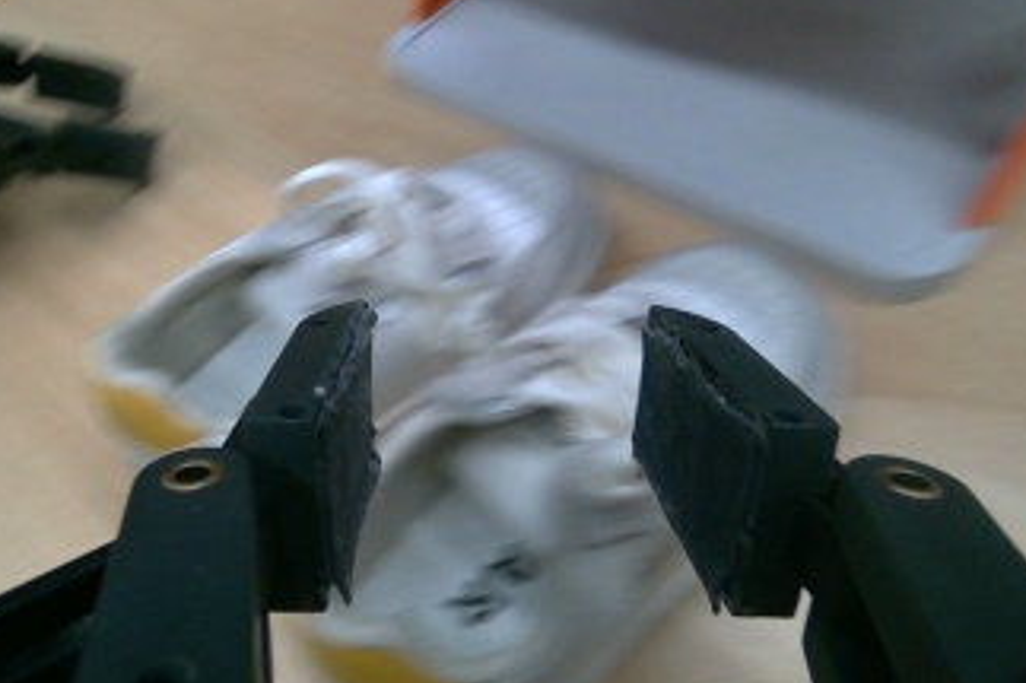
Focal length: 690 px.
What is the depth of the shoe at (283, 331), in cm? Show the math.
Physical size ≈ 14.8 cm
Endpoints: (125, 435), (551, 158)
Size in the image = √((551 - 125)² + (435 - 158)²) = 508 px
Distance = focal length · physical size / size in the image = 690 · 14.8 / 508 = 20.1 cm
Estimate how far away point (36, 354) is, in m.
0.258
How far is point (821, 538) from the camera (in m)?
0.071
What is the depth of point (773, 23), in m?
0.279
